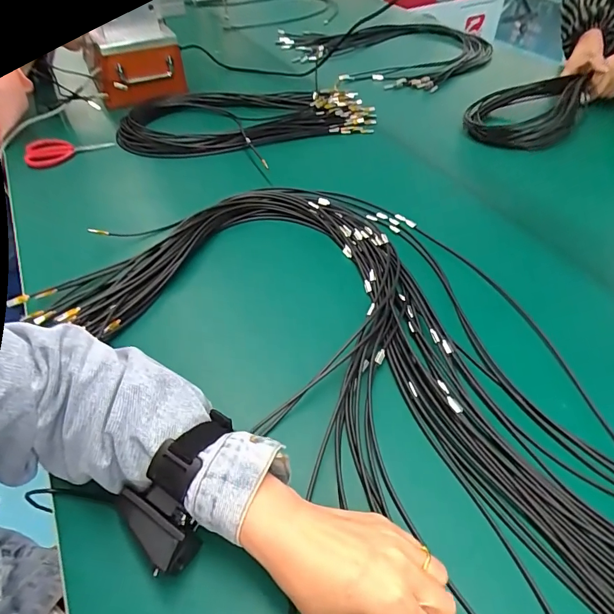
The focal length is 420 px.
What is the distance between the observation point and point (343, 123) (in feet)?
2.727

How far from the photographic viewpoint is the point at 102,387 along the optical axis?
1.054 ft

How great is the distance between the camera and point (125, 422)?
0.308 m

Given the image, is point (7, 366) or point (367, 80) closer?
point (7, 366)

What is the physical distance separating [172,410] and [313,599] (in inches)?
6.24

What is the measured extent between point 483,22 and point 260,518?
254.7cm

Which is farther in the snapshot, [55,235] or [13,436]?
[55,235]

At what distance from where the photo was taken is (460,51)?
110.7cm

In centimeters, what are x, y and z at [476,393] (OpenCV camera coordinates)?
(16.4, 8.4, 41.0)

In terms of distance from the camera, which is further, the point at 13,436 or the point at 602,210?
the point at 602,210

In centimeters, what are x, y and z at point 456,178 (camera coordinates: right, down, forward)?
(30.5, -26.1, 86.5)

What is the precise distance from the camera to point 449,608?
10.47 inches

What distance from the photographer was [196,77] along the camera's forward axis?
1.106 meters

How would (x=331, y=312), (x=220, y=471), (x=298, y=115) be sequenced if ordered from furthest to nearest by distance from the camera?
(x=298, y=115)
(x=331, y=312)
(x=220, y=471)

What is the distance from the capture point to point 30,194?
29.28 inches

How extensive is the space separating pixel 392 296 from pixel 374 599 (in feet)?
0.957

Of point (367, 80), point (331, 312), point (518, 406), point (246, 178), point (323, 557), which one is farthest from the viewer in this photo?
point (367, 80)

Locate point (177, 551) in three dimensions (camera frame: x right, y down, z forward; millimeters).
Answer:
(-88, 167, 290)

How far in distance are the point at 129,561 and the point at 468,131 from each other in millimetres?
847

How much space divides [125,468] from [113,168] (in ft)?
2.057

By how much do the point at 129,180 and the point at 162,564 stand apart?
66.8cm

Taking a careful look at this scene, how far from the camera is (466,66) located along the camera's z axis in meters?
1.076

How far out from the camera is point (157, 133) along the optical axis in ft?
2.513
